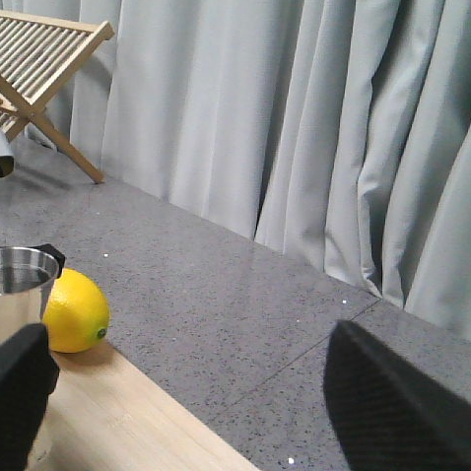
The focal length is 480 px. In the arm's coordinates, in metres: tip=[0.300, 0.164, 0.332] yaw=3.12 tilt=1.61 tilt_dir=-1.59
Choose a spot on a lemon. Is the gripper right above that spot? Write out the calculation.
Lemon: pixel (76, 318)
Going straight down, the gripper lands: below the image
Offset right in the image ~ -0.078 m
Offset up in the image ~ 0.231 m
Image right, in the arm's axes = (cos(yaw), sin(yaw)) = (cos(3.12), sin(3.12)) = (-1.000, 0.022)
Image up, in the arm's axes = (-sin(yaw), cos(yaw)) = (-0.022, -1.000)
Move = offset right * image right + offset up * image up = -0.078 * (-1.000, 0.022) + 0.231 * (-0.022, -1.000) = (0.073, -0.233) m
New position = tip + move = (0.300, 0.164) + (0.073, -0.233) = (0.373, -0.069) m
Length of the move = sqrt(0.073**2 + (-0.233)**2) = 0.244 m
Lined up (within 0.02 m)? 0.244 >= 0.02, so no
